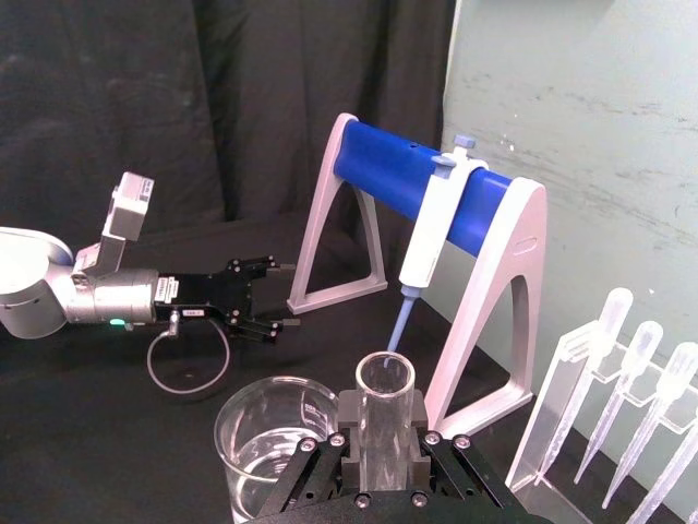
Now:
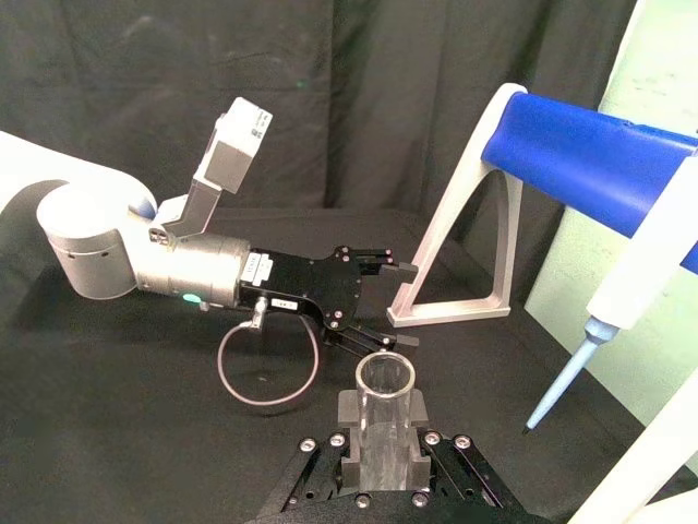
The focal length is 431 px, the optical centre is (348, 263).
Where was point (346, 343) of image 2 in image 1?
[247, 333]
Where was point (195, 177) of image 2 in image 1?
[103, 233]
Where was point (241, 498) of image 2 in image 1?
[184, 462]
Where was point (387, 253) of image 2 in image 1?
[270, 259]
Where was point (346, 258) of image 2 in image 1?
[237, 268]
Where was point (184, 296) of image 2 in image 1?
[111, 321]
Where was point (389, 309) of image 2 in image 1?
[288, 300]
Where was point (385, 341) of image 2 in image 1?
[274, 325]
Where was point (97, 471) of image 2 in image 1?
[64, 470]
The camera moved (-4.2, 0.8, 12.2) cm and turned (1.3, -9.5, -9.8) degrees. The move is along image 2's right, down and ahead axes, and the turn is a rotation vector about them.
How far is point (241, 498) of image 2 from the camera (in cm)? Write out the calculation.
Same point in image 1: (184, 462)
Lens distortion: small
With the camera's turn undone = (184, 462) rotated by (-1.3, 9.5, 9.8) degrees = (230, 439)
Parallax in y = 439 - 498 = -59 px
Pixels from centre = 439 - 263 = 176 px
Depth = (focal length * move down - pixels from centre * move ahead) / parallax = (431 * 0.8 - 176 * 12.2) / (-59) = (344.8 - 2147.2) / (-59) = -1802.4 / (-59) = 30.5 cm
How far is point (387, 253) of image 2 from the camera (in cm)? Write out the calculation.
Same point in image 1: (270, 259)
Lens distortion: small
With the camera's turn undone = (270, 259) rotated by (-1.3, 9.5, 9.8) degrees = (343, 262)
Parallax in x = 343 - 387 = -44 px
Pixels from centre = 343 - 348 = -5 px
Depth = (focal length * move right - pixels from centre * move ahead) / parallax = (431 * (-4.2) - (-5) * 12.2) / (-44) = (-1810.2 - (-61)) / (-44) = -1749.2 / (-44) = 39.8 cm
